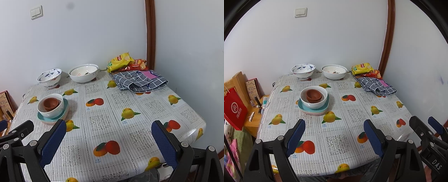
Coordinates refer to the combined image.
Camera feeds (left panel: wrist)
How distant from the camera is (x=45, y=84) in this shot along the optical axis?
0.574m

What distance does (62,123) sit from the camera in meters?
0.102

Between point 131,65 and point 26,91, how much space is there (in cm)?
85.6

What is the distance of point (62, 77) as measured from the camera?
2.460 ft

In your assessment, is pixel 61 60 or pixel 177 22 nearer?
pixel 177 22

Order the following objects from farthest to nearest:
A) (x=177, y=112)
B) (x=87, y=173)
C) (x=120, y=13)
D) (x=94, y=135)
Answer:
(x=120, y=13) → (x=177, y=112) → (x=94, y=135) → (x=87, y=173)

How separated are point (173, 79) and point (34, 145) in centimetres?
78.9

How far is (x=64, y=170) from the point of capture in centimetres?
24.3

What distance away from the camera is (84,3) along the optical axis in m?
0.531

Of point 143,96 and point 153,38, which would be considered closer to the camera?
point 143,96

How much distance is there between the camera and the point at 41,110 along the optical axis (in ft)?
1.240

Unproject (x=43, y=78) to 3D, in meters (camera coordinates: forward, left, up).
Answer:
(0.651, 0.477, 0.086)

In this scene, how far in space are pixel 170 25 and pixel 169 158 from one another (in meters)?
0.748

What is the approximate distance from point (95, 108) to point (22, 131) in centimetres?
37.2

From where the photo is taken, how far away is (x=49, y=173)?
0.222 m

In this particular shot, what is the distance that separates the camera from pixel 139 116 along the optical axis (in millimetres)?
414

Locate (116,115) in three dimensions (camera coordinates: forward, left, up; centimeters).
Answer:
(43.1, -1.9, -9.9)
